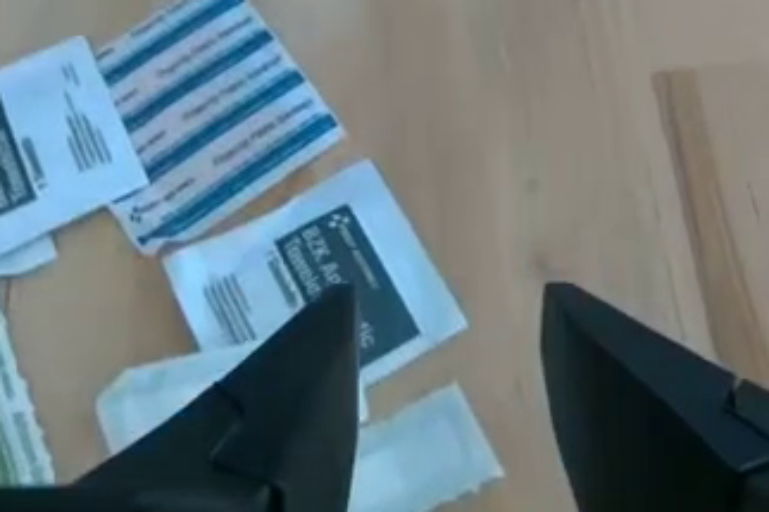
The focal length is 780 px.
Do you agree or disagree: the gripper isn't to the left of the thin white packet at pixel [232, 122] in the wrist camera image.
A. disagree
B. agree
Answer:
B.
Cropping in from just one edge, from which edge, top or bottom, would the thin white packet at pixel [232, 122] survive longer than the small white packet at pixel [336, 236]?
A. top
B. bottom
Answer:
B.
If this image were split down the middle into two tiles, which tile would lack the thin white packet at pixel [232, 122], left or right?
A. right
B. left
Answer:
A.
